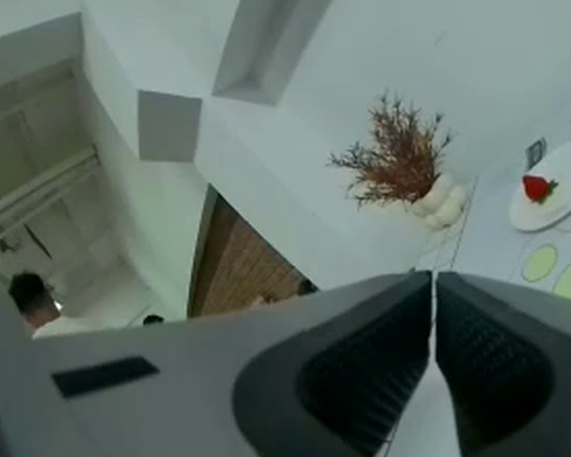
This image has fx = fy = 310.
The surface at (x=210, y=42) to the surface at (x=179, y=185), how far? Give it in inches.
My estimate is 36.4 inches.
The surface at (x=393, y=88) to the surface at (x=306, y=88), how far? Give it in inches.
My estimate is 11.5 inches.
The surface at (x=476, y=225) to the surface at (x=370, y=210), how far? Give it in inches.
My estimate is 19.7 inches.
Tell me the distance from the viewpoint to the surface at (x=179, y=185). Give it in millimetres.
Estimated at 1667 millimetres.
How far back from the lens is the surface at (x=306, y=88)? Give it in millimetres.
Close to 886 millimetres.
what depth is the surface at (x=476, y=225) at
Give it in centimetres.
Somewhere near 44.5 centimetres.
